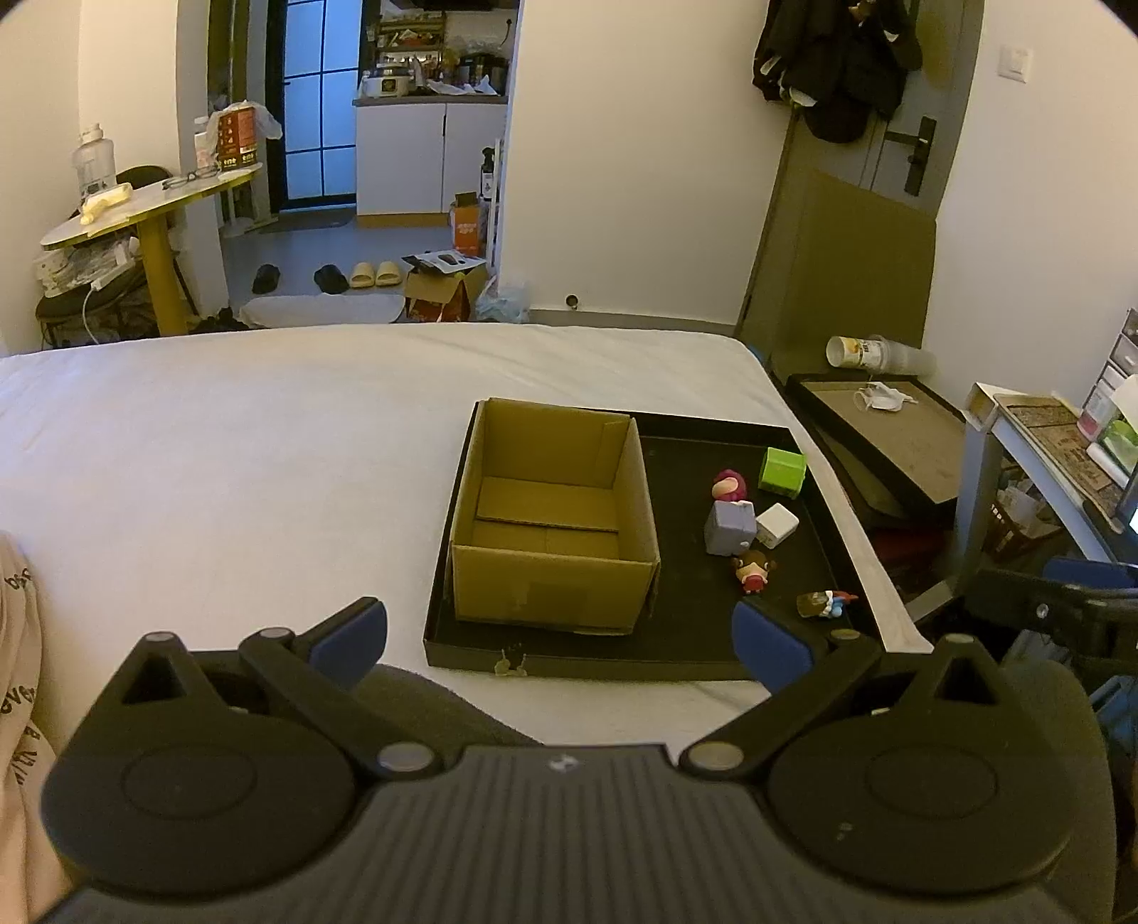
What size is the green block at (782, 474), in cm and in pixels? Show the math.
True size ≈ 4.8 cm
Endpoints: (777, 494), (789, 451)
Size in the image = √((789 − 777)² + (494 − 451)²) = 45 px
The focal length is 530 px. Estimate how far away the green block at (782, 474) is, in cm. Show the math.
Distance = focal length × true size / size in the image = 530 × 4.8 / 45 = 56.5 cm
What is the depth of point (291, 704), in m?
0.07
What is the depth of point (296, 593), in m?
0.40
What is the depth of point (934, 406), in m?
0.82
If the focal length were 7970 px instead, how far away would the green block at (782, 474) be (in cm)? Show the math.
Distance = focal length × true size / size in the image = 7970 × 4.8 / 45 = 850.1 cm
